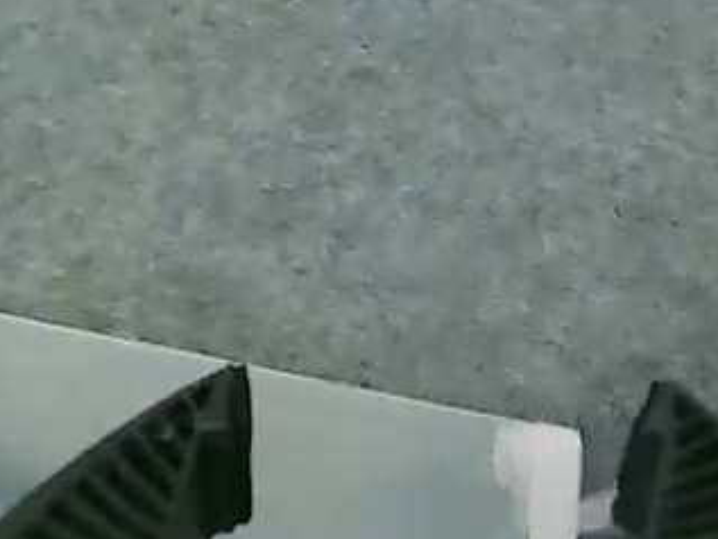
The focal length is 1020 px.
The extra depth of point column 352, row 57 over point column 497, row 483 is 0.067 meters.
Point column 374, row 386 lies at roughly 0.272 meters from the camera.
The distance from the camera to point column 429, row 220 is 0.298 meters.
